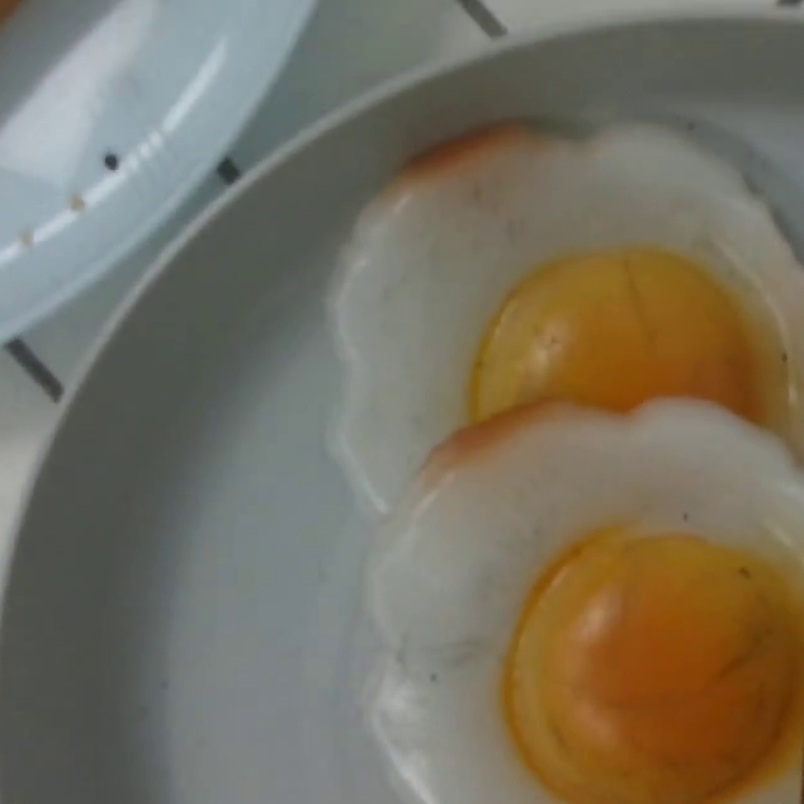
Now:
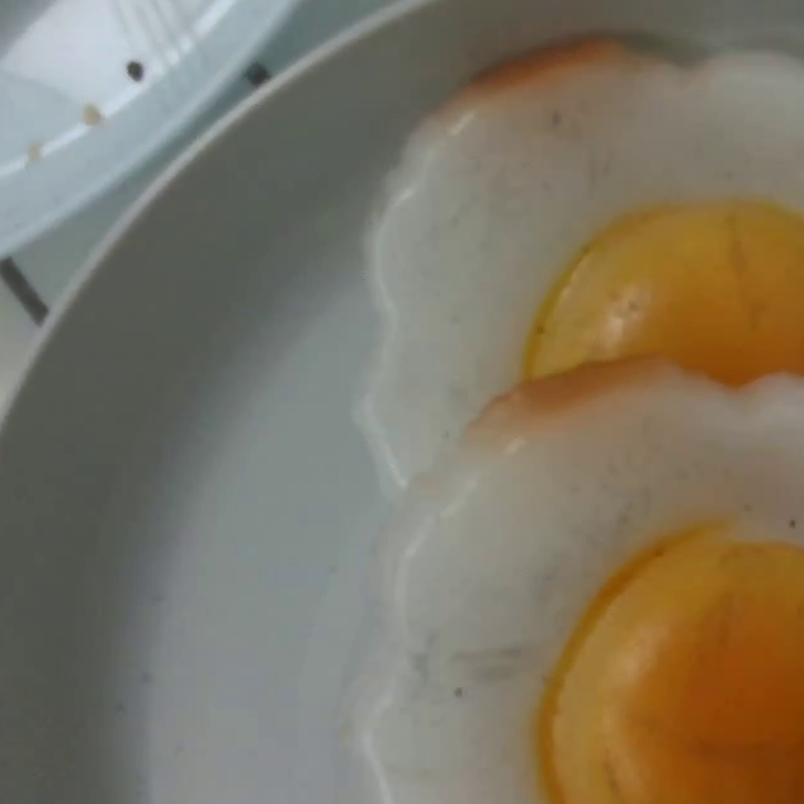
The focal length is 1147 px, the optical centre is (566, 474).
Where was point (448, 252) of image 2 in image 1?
[397, 306]
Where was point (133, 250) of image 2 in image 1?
[133, 324]
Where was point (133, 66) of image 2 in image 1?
[109, 158]
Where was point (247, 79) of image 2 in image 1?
[219, 174]
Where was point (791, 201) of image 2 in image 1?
[674, 244]
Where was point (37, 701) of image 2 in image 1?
[73, 710]
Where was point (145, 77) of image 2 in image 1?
[120, 168]
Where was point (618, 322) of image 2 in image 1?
[543, 354]
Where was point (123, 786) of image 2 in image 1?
[152, 776]
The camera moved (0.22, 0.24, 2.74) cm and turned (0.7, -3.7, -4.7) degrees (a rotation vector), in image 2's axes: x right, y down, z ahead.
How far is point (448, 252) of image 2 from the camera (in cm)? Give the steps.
In image 1: (397, 306)
Lens distortion: small
Corrected for the turn = (397, 306) rotated by (-0.7, 3.7, 4.7) degrees = (486, 311)
Parallax in y = 311 - 252 = 59 px
Pixels from centre = 311 - 474 = -163 px
Depth = (focal length · move down - pixels from centre · move ahead) / parallax = (1147 · 0.24 - (-163) · 2.74) / 59 = (275.28 - (-446.62)) / 59 = 721.9 / 59 = 12.2 cm
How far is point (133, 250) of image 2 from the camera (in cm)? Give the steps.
In image 1: (133, 324)
Lens distortion: small
Corrected for the turn = (133, 324) rotated by (-0.7, 3.7, 4.7) degrees = (229, 310)
Parallax in x = 229 - 133 = 96 px
Pixels from centre = 229 - 566 = -337 px
Depth = (focal length · move right - pixels from centre · move ahead) / parallax = (1147 · 0.22 - (-337) · 2.74) / 96 = (252.34 - (-923.38)) / 96 = 1175.72 / 96 = 12.2 cm
